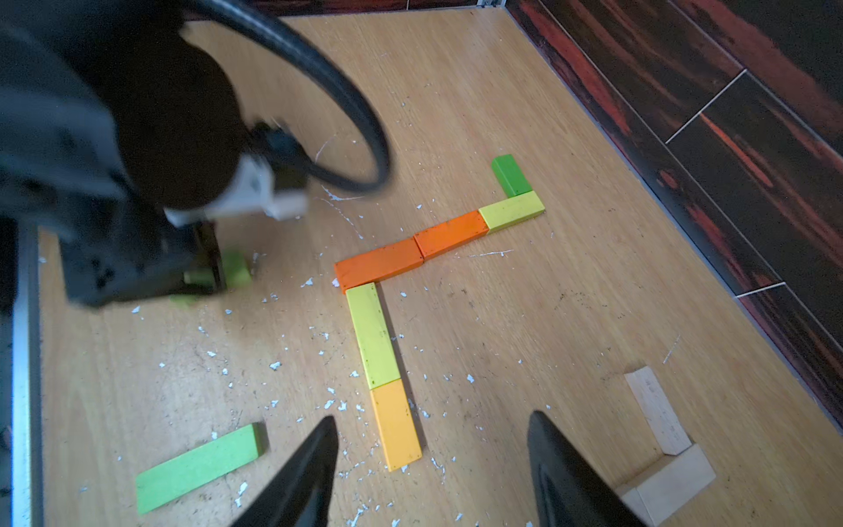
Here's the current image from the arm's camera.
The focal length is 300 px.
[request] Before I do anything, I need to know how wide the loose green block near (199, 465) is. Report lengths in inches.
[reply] 1.0 in.
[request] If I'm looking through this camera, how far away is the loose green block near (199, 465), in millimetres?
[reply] 216 mm.
